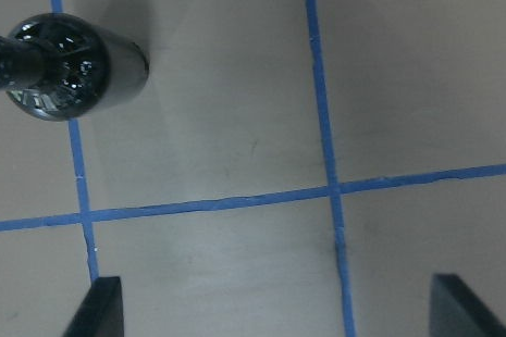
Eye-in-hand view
Give me the fingertip distance to the bottle near (58, 65). 20.1 cm
